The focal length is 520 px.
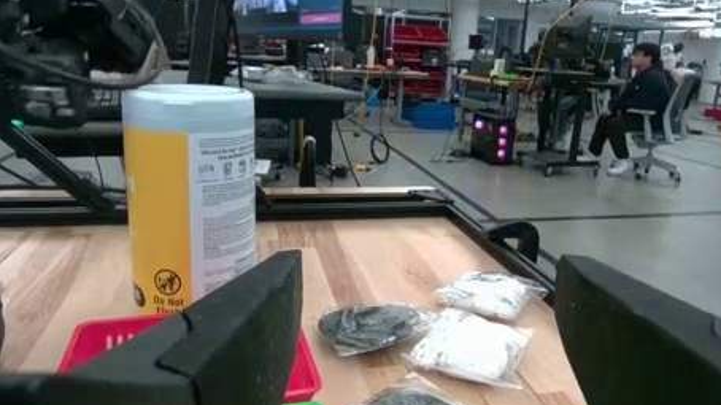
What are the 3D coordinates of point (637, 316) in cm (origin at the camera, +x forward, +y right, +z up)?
(7.5, 4.1, -1.7)

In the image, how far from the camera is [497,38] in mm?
5879

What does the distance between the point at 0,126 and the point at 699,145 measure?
7949 millimetres

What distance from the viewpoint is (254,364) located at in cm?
7.9

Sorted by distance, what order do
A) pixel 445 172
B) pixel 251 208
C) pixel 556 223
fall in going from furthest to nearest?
pixel 445 172 → pixel 556 223 → pixel 251 208

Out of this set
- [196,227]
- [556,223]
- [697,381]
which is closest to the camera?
[697,381]

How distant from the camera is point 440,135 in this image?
6219 mm

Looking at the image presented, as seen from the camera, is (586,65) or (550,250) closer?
(550,250)

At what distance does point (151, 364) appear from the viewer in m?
0.06

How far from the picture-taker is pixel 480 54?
5.56 m

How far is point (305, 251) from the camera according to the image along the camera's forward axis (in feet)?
2.19

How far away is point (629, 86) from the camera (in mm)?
4969

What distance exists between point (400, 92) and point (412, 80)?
1.118 ft

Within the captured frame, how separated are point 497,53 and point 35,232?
549.2cm

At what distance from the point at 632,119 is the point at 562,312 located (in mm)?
5784

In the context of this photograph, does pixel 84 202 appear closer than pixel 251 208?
No

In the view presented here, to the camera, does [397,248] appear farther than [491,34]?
No

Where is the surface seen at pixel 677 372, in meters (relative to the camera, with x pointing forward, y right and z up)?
(0.068, 0.042, -0.023)

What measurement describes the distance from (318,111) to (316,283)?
0.94 metres

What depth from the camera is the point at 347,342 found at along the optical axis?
0.44 meters

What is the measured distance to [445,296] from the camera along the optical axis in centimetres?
54.1

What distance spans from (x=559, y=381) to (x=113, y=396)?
444 mm

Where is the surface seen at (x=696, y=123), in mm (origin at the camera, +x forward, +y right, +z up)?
(6209, 4201, 992)
